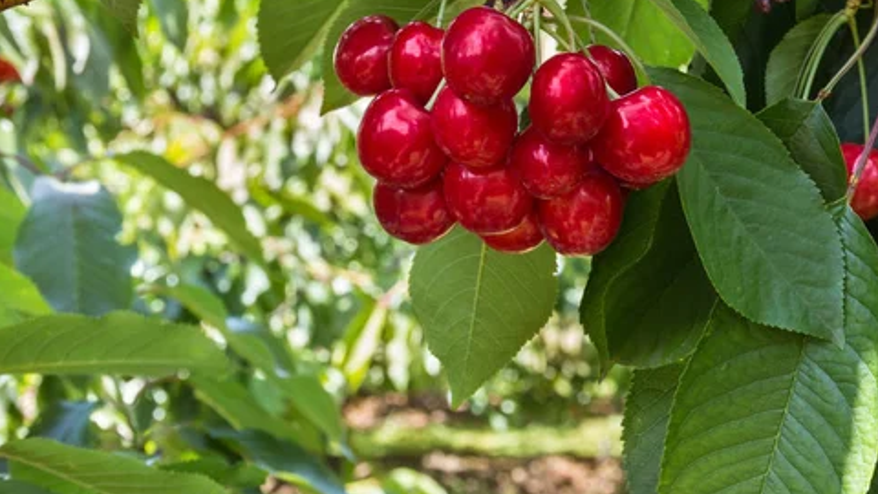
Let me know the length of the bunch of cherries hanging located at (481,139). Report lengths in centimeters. Best guess, 9.6 centimeters.
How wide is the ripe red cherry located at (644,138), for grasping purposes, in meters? 0.024 meters wide.
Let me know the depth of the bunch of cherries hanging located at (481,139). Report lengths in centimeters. That's 54.4 centimeters.
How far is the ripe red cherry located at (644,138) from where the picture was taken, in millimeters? About 526 millimeters from the camera.
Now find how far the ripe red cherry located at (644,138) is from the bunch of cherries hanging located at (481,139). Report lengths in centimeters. About 4.6 centimeters, straight-line.
